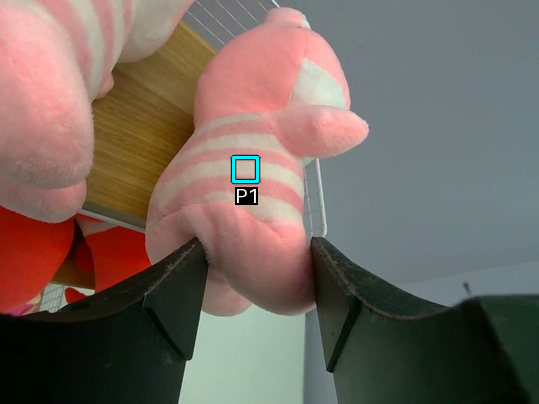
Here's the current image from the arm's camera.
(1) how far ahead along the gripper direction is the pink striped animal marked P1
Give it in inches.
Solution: about 0.6 in
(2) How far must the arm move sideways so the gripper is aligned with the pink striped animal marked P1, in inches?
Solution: 0.2 in left
